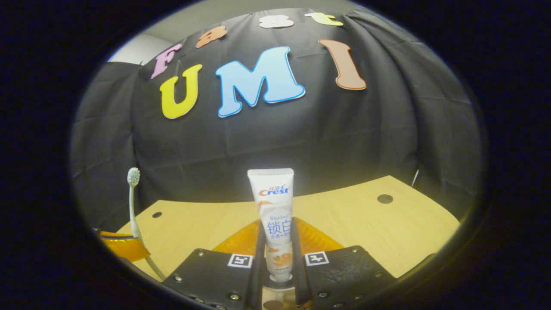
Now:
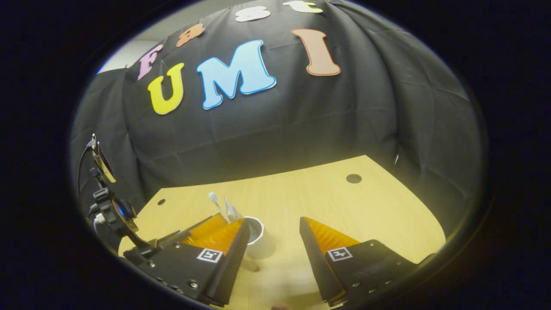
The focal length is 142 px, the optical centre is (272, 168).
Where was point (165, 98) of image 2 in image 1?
[177, 101]
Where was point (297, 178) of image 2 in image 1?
[324, 201]
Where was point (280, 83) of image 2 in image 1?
[309, 94]
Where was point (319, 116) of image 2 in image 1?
[347, 132]
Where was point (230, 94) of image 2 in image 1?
[252, 102]
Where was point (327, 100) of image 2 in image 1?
[355, 116]
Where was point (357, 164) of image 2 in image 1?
[385, 185]
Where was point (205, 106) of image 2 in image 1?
[221, 114]
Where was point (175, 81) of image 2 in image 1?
[190, 83]
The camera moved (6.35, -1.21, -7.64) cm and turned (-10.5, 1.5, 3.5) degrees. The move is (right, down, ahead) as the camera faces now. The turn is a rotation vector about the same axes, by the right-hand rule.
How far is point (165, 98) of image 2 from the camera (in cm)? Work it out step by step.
Match in image 1: (177, 101)
Lens distortion: too large to triangulate
Depth by eye ≈ 48.6 cm
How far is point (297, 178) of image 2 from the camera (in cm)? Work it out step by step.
Match in image 1: (324, 201)
Lens distortion: too large to triangulate
Depth by eye ≈ 48.3 cm
